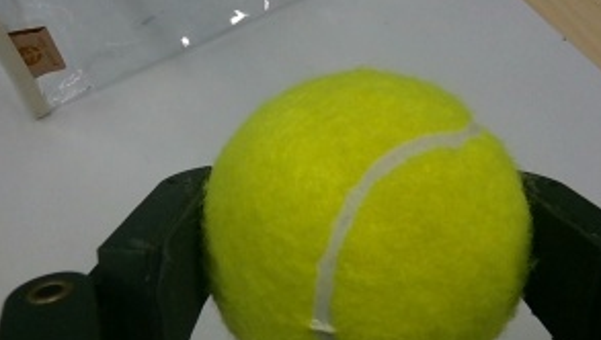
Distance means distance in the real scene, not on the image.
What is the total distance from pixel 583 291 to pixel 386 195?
0.037m

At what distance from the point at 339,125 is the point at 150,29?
270 mm

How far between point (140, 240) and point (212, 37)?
0.258 meters

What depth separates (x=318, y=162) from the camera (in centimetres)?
7.2

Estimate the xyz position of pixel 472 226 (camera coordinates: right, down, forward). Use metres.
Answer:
(0.028, 0.009, 0.072)

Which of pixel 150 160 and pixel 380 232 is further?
pixel 150 160

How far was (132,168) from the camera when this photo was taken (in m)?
0.261

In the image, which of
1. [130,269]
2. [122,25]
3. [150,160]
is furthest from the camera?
[122,25]

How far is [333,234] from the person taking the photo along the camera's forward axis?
0.225 ft

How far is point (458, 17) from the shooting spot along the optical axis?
32.5 cm

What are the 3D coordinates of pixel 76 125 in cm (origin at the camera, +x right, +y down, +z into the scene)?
(-13.4, -2.6, 27.2)

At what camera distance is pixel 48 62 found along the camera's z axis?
0.821 feet

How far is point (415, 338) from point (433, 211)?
0.020 metres

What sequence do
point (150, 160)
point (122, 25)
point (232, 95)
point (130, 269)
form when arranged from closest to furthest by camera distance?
point (130, 269) < point (150, 160) < point (232, 95) < point (122, 25)

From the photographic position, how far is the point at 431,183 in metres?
0.071

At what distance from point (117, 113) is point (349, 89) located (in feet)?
0.757

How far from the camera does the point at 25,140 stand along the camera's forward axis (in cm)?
26.6

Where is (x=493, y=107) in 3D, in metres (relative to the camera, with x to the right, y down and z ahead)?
(0.129, -0.042, 0.292)

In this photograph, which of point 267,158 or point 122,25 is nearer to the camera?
point 267,158

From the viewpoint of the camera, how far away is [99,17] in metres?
0.310

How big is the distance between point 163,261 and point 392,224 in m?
0.036

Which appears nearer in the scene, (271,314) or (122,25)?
(271,314)

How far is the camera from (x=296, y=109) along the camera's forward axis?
79 millimetres
